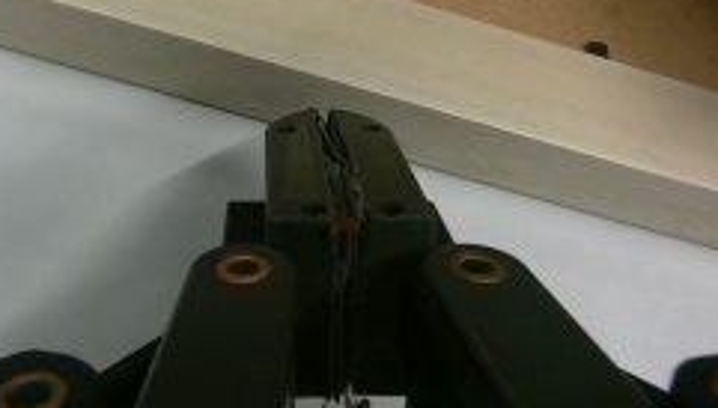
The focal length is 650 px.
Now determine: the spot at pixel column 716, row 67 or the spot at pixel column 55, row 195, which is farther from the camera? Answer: Between the spot at pixel column 55, row 195 and the spot at pixel column 716, row 67, the one that lies farther from the camera is the spot at pixel column 716, row 67.
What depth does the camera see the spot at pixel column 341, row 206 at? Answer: In camera coordinates, the spot at pixel column 341, row 206 has a depth of 8.8 centimetres.
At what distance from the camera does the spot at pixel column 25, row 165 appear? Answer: The spot at pixel column 25, row 165 appears at a camera distance of 14.7 centimetres.
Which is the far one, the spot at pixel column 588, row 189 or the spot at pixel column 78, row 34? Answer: Comparing the spot at pixel column 588, row 189 with the spot at pixel column 78, row 34, the object at greater depth is the spot at pixel column 588, row 189.
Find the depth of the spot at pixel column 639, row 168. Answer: The spot at pixel column 639, row 168 appears at a camera distance of 16.9 centimetres.
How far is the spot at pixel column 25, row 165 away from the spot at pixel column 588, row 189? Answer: The segment joining the spot at pixel column 25, row 165 and the spot at pixel column 588, row 189 has a length of 14.2 centimetres.
